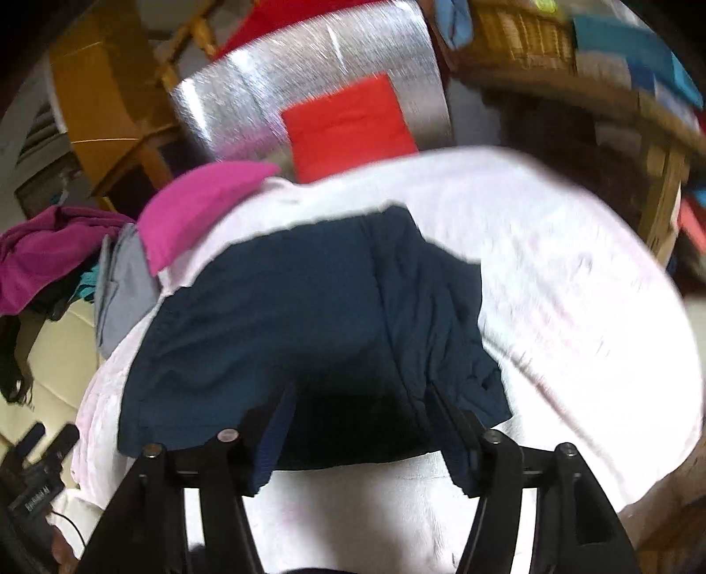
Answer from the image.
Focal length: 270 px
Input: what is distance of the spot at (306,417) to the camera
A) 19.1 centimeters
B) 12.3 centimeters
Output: A
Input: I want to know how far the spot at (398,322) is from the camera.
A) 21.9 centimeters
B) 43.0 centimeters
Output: A
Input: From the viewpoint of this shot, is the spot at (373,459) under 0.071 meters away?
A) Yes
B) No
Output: B
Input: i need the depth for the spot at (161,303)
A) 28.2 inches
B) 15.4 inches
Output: B
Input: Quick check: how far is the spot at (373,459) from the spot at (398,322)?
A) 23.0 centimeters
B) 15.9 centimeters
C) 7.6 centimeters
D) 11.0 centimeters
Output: D
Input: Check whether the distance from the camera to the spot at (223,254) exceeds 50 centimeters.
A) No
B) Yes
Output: A
